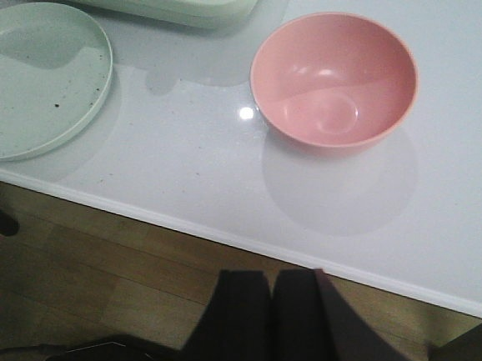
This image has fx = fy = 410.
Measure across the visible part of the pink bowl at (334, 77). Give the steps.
Actual size ≈ 13.3 cm
Edge pixels: (250, 78), (416, 81)
Size in pixels = sqrt((416 - 250)^2 + (81 - 78)^2) = 166 px
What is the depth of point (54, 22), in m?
0.43
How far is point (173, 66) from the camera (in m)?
0.41
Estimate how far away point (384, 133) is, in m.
0.31
